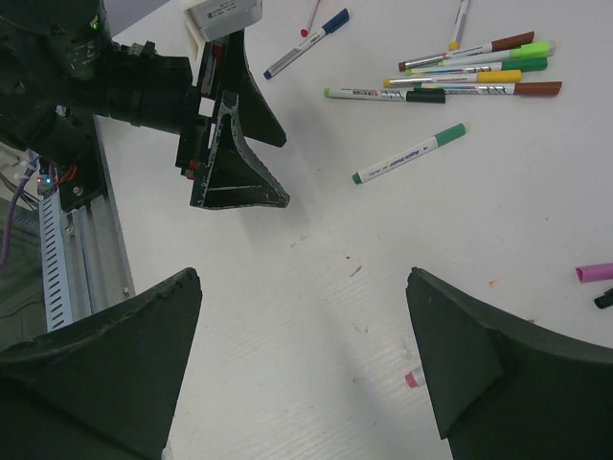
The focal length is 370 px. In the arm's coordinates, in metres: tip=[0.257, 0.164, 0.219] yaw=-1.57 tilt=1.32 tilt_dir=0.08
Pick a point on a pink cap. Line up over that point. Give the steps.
Pink cap: pixel (588, 273)
Going straight down, the gripper lands at: (374, 345)
Gap right in the image ≈ 0.173 m
Gap up in the image ≈ 0.046 m
Image right, in the arm's axes = (cos(yaw), sin(yaw)) = (cos(-1.57), sin(-1.57)) = (0.001, -1.000)
Image up, in the arm's axes = (-sin(yaw), cos(yaw)) = (1.000, 0.001)
Move = gap right × image right + gap up × image up = 0.173 × (0.001, -1.000) + 0.046 × (1.000, 0.001) = (0.046, -0.173) m
Goal = tip + move = (0.257, 0.164) + (0.046, -0.173) = (0.303, -0.009) m
Length of the move = √(0.046² + (-0.173)²) = 0.179 m
Lined up to begin with (within 0.02 m)? 0.179 ≥ 0.02, so no
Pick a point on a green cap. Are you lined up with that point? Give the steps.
Green cap: pixel (450, 134)
Going straight down, the gripper lands at: (374, 345)
Gap right in the image ≈ 0.093 m
Gap up in the image ≈ 0.201 m
Image right, in the arm's axes = (cos(yaw), sin(yaw)) = (cos(-1.57), sin(-1.57)) = (0.001, -1.000)
Image up, in the arm's axes = (-sin(yaw), cos(yaw)) = (1.000, 0.001)
Move = gap right × image right + gap up × image up = 0.093 × (0.001, -1.000) + 0.201 × (1.000, 0.001) = (0.201, -0.093) m
Goal = tip + move = (0.257, 0.164) + (0.201, -0.093) = (0.458, 0.071) m
Length of the move = √(0.201² + (-0.093)²) = 0.221 m
Lined up (within 0.02 m)? 0.221 ≥ 0.02, so no
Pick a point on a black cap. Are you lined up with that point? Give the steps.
Black cap: pixel (435, 96)
Going straight down, the gripper lands at: (374, 345)
Gap right in the image ≈ 0.085 m
Gap up in the image ≈ 0.252 m
Image right, in the arm's axes = (cos(yaw), sin(yaw)) = (cos(-1.57), sin(-1.57)) = (0.001, -1.000)
Image up, in the arm's axes = (-sin(yaw), cos(yaw)) = (1.000, 0.001)
Move = gap right × image right + gap up × image up = 0.085 × (0.001, -1.000) + 0.252 × (1.000, 0.001) = (0.252, -0.085) m
Goal = tip + move = (0.257, 0.164) + (0.252, -0.085) = (0.509, 0.079) m
Length of the move = √(0.252² + (-0.085)²) = 0.266 m
Lined up (within 0.02 m)? 0.266 ≥ 0.02, so no
